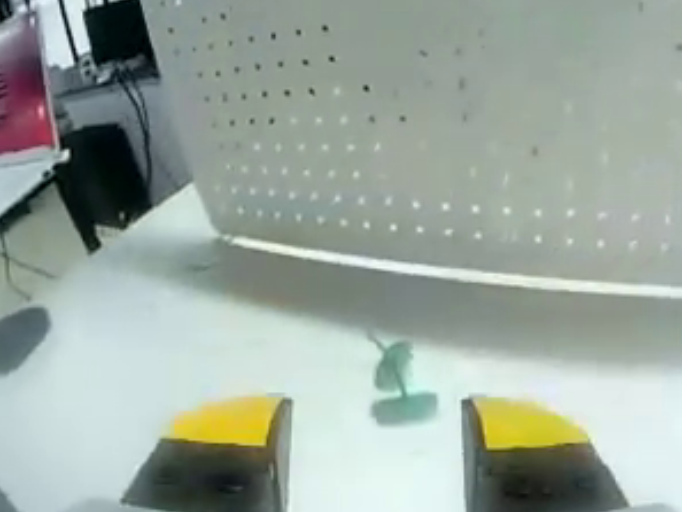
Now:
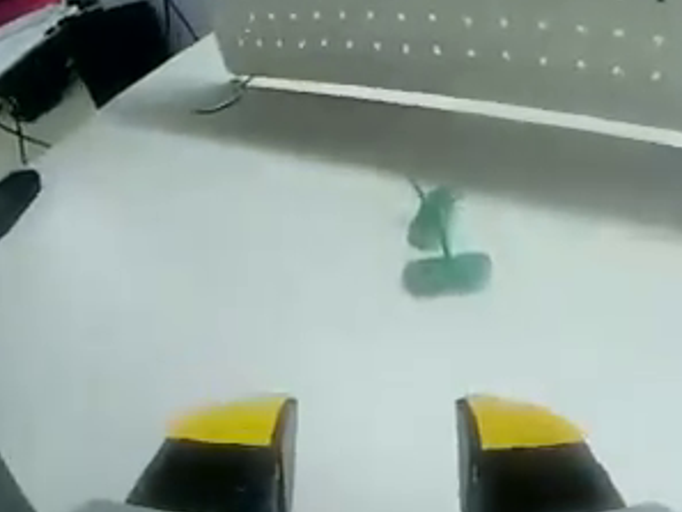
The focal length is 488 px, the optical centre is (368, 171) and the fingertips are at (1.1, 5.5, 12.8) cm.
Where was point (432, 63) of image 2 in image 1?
[390, 231]
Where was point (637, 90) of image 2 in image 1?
[568, 248]
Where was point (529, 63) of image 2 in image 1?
[472, 228]
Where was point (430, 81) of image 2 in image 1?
[388, 247]
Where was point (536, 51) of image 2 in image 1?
[478, 222]
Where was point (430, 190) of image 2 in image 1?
[389, 343]
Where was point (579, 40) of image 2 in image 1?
[516, 212]
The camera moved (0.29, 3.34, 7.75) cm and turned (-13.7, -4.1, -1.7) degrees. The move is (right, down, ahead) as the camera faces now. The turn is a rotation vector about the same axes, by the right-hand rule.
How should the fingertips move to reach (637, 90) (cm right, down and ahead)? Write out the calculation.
Same point in image 1: (568, 248)
Lens distortion: too large to triangulate
Depth by eye ≈ 27.3 cm
Right of the camera ≈ 17.1 cm
Down from the camera ≈ -5.1 cm
Offset = (right, down, depth) - fingertips = (17.1, -5.1, 27.3) - (1.1, 5.5, 12.8) = (16.0, -10.6, 14.5) cm
Between the fingers? no
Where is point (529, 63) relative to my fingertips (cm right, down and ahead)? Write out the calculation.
Same point in image 1: (472, 228)
Lens distortion: too large to triangulate
Depth by eye ≈ 30.5 cm
Right of the camera ≈ 10.7 cm
Down from the camera ≈ -7.2 cm
Offset = (right, down, depth) - fingertips = (10.7, -7.2, 30.5) - (1.1, 5.5, 12.8) = (9.6, -12.7, 17.7) cm
Between the fingers? no
